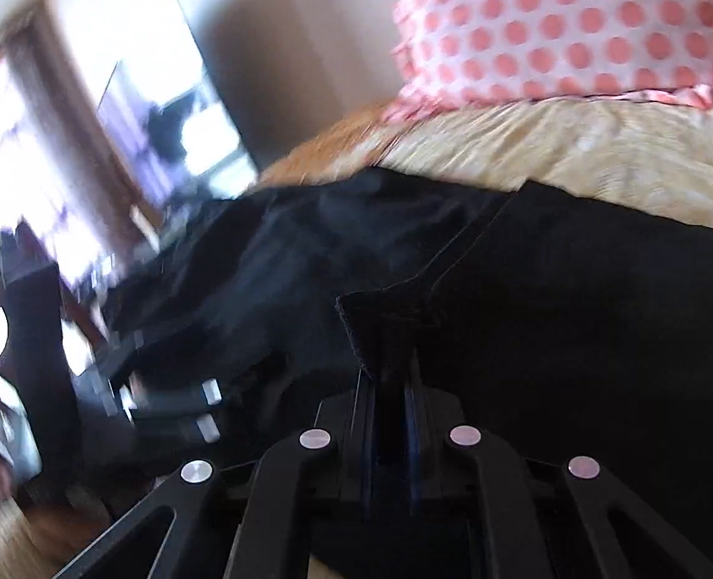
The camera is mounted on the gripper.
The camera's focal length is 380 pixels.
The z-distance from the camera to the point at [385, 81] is 67.9 cm.
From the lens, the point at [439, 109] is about 46.9 cm away.
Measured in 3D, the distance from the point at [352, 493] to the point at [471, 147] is 33.8 cm.
